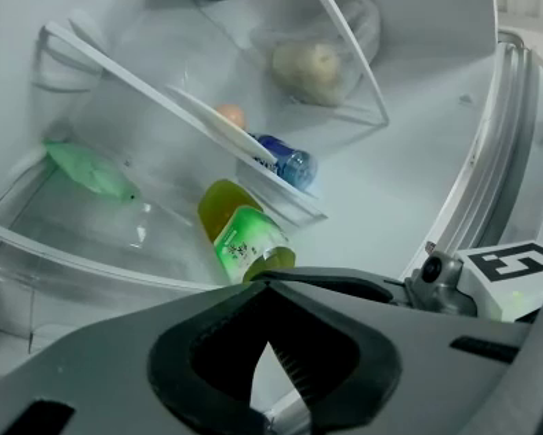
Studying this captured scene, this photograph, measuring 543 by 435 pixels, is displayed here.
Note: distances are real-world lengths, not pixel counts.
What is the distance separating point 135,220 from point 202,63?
0.371 meters

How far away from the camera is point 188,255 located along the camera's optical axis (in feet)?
1.750

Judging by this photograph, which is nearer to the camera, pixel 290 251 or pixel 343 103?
pixel 290 251

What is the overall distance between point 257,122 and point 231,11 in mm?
269

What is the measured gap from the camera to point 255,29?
13.70 inches

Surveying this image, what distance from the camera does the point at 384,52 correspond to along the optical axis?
333 mm

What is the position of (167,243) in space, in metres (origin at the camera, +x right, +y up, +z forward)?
(-0.254, -0.070, 0.487)

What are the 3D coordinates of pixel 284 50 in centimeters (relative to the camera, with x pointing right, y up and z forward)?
(2.8, 34.1, 33.9)

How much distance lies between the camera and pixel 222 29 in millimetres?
319

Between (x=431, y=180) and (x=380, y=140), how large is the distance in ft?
0.370

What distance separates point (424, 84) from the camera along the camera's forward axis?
0.905ft

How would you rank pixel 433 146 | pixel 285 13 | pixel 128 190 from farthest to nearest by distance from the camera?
pixel 285 13 > pixel 128 190 > pixel 433 146

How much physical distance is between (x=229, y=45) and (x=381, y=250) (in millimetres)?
493

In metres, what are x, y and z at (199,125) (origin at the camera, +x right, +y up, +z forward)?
(-0.063, 0.078, 0.162)

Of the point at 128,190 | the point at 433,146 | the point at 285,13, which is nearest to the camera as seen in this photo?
the point at 433,146

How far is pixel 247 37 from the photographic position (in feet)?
1.161

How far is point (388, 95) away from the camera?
0.321 metres

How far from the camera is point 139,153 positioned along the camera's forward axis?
0.372 metres

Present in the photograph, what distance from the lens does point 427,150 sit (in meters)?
0.270

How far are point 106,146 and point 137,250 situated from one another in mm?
248

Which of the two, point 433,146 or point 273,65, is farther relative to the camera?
point 273,65

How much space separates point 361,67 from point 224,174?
386 millimetres
